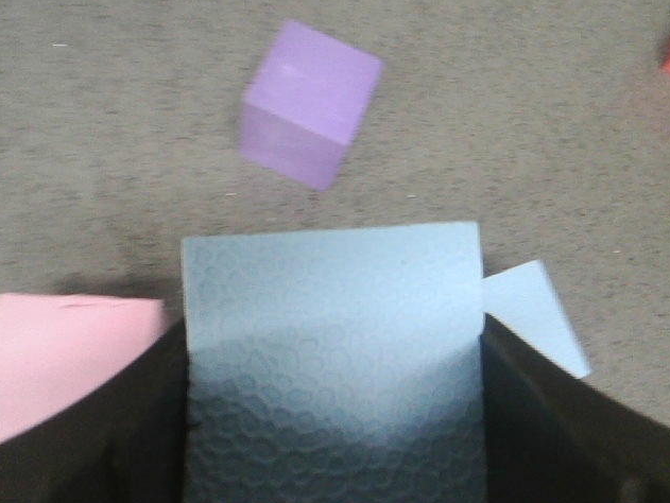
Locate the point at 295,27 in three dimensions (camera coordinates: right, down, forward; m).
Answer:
(-0.022, -0.123, 0.281)

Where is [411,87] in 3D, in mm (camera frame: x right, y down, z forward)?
(54, -115, 361)

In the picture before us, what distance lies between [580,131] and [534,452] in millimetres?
356

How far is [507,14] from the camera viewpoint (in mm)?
404

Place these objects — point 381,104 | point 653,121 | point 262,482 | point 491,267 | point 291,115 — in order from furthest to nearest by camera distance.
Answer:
point 653,121, point 381,104, point 491,267, point 291,115, point 262,482

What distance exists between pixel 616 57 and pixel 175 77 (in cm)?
34.2

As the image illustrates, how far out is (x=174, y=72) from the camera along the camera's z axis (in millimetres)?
324

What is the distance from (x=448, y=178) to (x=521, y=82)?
10.9cm

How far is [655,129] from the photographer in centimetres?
39.8

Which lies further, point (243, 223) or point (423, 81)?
point (423, 81)

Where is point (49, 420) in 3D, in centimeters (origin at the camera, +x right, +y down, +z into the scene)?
(-3.9, 2.3, 7.4)

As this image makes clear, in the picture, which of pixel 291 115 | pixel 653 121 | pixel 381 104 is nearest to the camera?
pixel 291 115

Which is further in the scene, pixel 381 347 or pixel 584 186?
pixel 584 186

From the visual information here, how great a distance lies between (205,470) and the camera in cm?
9.6

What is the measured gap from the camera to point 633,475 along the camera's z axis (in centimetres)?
6.2

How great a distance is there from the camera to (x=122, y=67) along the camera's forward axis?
31.8 centimetres

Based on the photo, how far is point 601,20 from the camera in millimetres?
425

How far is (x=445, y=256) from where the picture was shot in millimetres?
105

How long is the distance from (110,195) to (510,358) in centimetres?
25.7

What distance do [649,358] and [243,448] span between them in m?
0.32

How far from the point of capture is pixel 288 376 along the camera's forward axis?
9.9cm

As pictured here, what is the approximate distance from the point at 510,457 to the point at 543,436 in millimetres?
13

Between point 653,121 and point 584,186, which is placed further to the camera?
point 653,121
